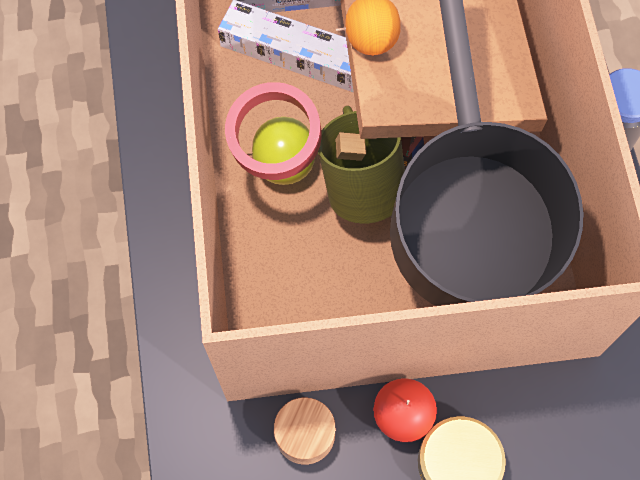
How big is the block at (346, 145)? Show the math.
Physical size: about 3.0 cm
Edge pixels: (336, 145), (364, 147)
Size in the image = sqrt((364 - 336)^2 + (147 - 145)^2) = 28 px
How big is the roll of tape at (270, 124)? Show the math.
Physical size: about 10.1 cm
Edge pixels: (252, 87), (295, 174)
Size in the image = sqrt((295 - 252)^2 + (174 - 87)^2) = 97 px
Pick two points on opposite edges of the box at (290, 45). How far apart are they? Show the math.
Physical size: about 5.5 cm
Edge pixels: (283, 67), (299, 22)
Size in the image = sqrt((299 - 283)^2 + (67 - 22)^2) = 48 px
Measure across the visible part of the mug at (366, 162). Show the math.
Physical size: about 8.3 cm
Edge pixels: (322, 168), (402, 158)
Size in the image = sqrt((402 - 322)^2 + (168 - 158)^2) = 81 px
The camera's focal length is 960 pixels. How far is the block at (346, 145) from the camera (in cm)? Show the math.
Distance from the camera = focal length * physical size / size in the image = 960 * 3.0 / 28 = 102.9 cm
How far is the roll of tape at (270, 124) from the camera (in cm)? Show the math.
Distance from the camera = focal length * physical size / size in the image = 960 * 10.1 / 97 = 100.0 cm
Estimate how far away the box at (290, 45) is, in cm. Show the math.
Distance from the camera = focal length * physical size / size in the image = 960 * 5.5 / 48 = 110.0 cm
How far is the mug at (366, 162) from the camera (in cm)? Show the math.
Distance from the camera = focal length * physical size / size in the image = 960 * 8.3 / 81 = 98.4 cm
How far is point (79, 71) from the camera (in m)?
1.965
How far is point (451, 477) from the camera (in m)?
0.944
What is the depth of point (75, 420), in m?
1.693
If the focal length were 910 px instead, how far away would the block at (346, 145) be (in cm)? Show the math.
Distance from the camera = focal length * physical size / size in the image = 910 * 3.0 / 28 = 97.5 cm
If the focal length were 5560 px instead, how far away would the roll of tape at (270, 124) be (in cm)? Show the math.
Distance from the camera = focal length * physical size / size in the image = 5560 * 10.1 / 97 = 578.9 cm
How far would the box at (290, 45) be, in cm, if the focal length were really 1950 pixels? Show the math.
Distance from the camera = focal length * physical size / size in the image = 1950 * 5.5 / 48 = 223.4 cm
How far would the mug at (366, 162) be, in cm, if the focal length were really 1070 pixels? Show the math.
Distance from the camera = focal length * physical size / size in the image = 1070 * 8.3 / 81 = 109.6 cm
